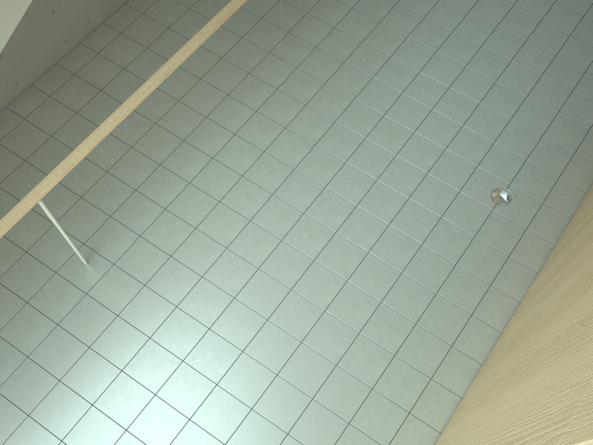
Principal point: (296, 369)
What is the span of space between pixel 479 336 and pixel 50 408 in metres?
3.27

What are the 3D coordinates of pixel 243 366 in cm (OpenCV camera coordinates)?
(-40, -3, 372)

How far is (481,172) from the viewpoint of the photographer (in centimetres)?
433

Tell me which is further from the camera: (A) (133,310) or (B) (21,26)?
(B) (21,26)

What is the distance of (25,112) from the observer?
4.41 meters

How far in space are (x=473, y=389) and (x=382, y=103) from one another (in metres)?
2.84

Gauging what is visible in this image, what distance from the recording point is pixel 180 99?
4498mm

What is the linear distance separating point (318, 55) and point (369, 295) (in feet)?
8.42

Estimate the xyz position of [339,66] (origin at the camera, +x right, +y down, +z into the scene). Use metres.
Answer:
(0.40, -2.87, 4.66)

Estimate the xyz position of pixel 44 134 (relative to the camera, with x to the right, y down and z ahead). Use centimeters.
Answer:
(-223, -208, 434)

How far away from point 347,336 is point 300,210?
47.5 inches

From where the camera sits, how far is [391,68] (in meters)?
4.68

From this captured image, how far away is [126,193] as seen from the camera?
4.17m

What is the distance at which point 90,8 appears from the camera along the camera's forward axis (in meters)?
4.58

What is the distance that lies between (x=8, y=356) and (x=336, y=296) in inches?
99.8

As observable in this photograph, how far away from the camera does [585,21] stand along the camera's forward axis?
16.2 feet

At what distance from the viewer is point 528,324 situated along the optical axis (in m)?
3.10

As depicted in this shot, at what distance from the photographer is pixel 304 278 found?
156 inches

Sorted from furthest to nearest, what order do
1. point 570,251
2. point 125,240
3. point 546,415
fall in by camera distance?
point 125,240 > point 570,251 > point 546,415

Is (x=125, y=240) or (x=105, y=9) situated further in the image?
(x=105, y=9)

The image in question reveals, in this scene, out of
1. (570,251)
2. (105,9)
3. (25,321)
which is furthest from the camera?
(105,9)

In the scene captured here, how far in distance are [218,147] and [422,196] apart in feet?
6.02
